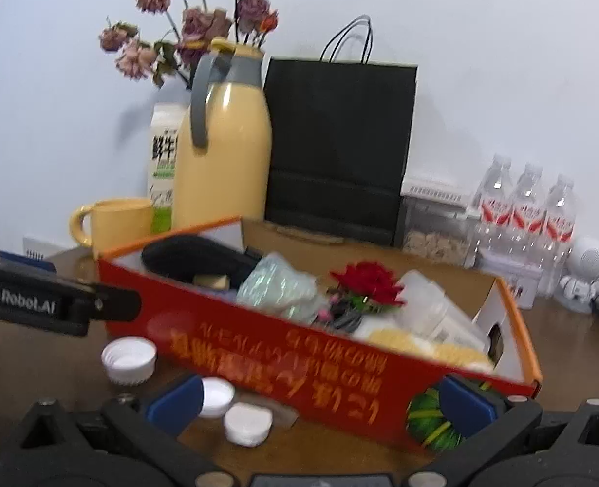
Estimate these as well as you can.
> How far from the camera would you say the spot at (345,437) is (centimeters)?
20.0 cm or so.
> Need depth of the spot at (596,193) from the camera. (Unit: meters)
The depth is 0.510 m.
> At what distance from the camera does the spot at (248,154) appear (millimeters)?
That's 472 mm.
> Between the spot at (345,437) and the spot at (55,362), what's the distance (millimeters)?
229 mm
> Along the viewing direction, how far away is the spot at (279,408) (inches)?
Its depth is about 8.4 in.
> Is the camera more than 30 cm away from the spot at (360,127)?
Yep.
